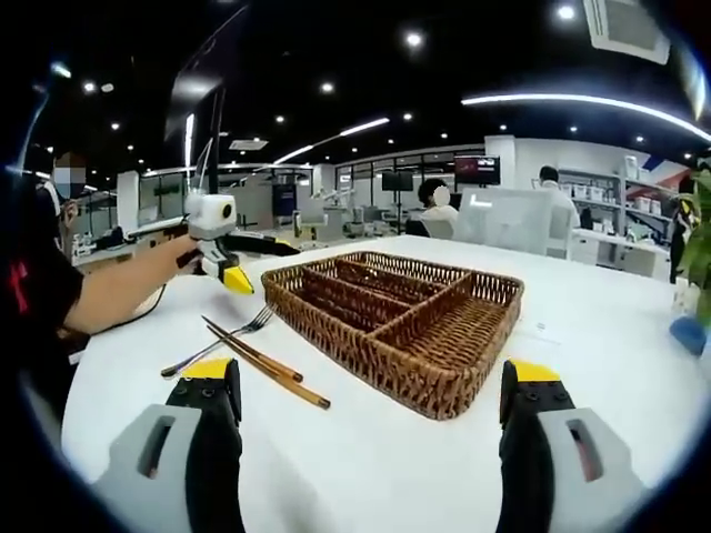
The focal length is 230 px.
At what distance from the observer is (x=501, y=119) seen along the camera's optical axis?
11.252 feet

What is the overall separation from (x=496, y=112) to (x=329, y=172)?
162.63 inches

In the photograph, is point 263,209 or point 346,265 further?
point 263,209

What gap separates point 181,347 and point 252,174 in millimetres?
6066

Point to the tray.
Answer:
(366,362)

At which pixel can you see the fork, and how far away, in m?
[221,340], 0.252 m

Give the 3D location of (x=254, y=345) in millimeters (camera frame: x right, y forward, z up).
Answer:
(-142, 259, -111)

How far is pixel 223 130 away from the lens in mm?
3701

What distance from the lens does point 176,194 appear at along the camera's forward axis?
407.4 centimetres

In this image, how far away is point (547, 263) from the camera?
1.987 feet

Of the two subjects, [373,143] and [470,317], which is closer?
[470,317]

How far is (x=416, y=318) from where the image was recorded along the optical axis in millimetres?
249

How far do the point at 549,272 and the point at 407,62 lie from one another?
125.55 inches

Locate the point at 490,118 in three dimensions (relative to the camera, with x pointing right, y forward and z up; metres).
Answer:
(2.391, 3.510, 2.718)

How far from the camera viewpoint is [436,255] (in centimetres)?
71.2

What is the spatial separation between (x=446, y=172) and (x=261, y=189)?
455.9cm

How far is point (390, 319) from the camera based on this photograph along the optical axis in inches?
10.99

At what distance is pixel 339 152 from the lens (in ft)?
18.203

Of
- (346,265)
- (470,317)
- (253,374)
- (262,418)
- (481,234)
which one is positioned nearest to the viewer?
(262,418)
